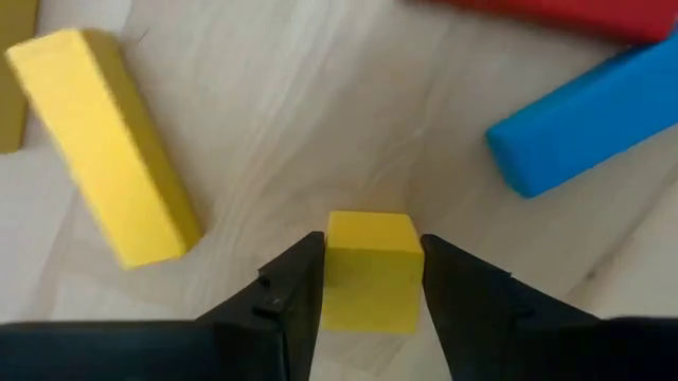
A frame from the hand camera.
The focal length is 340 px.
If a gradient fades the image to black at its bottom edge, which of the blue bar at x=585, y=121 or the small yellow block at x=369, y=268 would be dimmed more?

The small yellow block

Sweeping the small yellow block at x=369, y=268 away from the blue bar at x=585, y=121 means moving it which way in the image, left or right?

Left

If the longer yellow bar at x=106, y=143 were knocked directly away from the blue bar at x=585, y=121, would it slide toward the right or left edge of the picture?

Left

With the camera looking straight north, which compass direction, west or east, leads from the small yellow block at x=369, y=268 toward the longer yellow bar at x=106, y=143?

West

